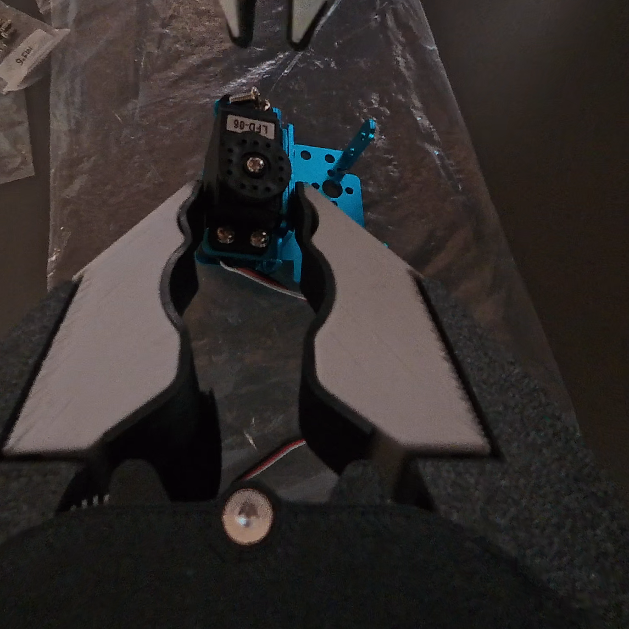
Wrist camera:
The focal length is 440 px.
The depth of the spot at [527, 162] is 7.3 inches.
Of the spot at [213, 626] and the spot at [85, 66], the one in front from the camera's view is the spot at [213, 626].
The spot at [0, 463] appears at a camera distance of 2.4 inches.
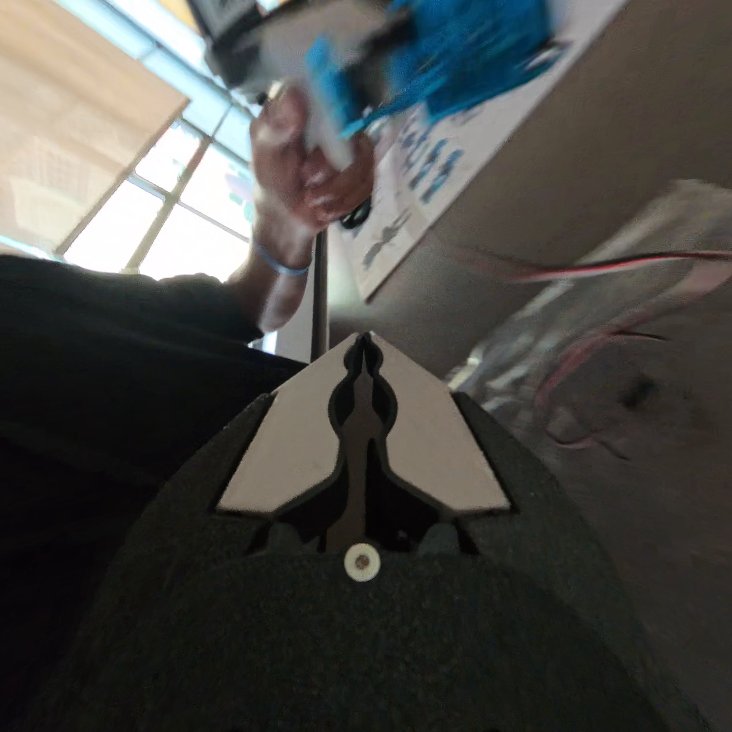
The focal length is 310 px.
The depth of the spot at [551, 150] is 8.1 inches.
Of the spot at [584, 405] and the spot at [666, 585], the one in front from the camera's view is the spot at [666, 585].
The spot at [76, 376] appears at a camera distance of 9.6 inches.
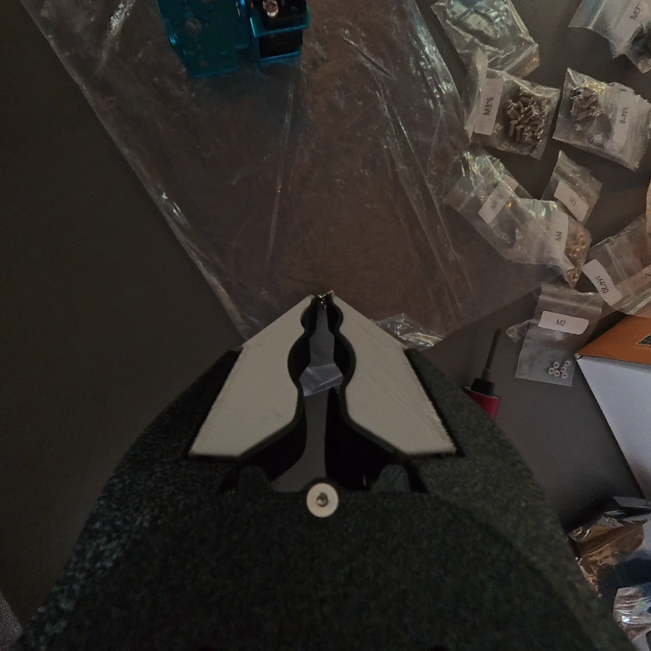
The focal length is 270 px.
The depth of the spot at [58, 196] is 5.4 inches.
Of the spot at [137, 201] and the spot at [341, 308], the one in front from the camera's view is the spot at [341, 308].
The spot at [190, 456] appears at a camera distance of 2.5 inches.
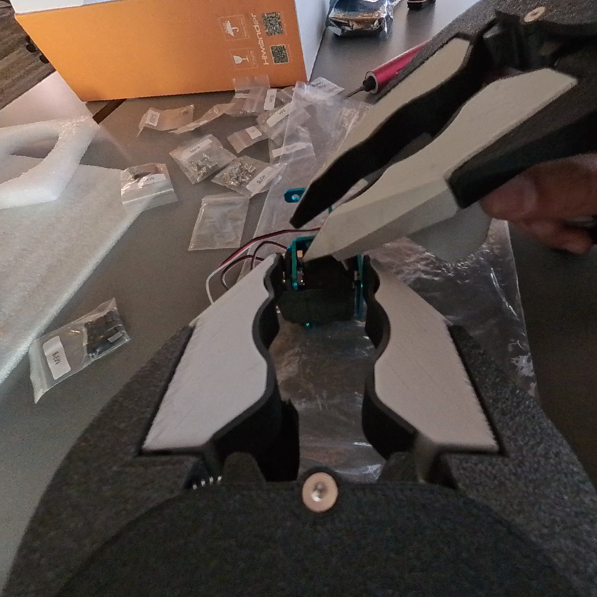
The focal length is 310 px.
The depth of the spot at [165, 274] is 9.2 inches.
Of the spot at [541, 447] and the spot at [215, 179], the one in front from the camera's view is the spot at [541, 447].
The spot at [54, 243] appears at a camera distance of 10.5 inches.
